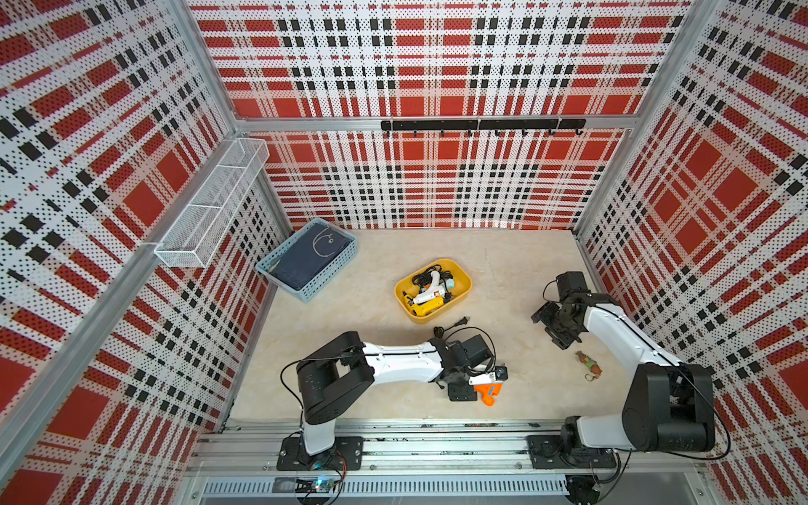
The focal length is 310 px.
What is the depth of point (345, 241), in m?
1.080
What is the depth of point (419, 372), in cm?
56.5
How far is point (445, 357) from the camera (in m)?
0.619
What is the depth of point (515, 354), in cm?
92.0
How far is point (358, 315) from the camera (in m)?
1.004
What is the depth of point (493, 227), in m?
1.287
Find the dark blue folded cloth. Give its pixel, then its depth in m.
(320, 243), 1.093 m
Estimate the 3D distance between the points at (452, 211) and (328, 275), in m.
0.538
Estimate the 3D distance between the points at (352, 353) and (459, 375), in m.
0.251
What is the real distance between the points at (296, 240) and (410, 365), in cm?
76.2
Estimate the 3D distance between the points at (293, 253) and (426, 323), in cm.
53.7
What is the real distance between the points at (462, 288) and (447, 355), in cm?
44.0
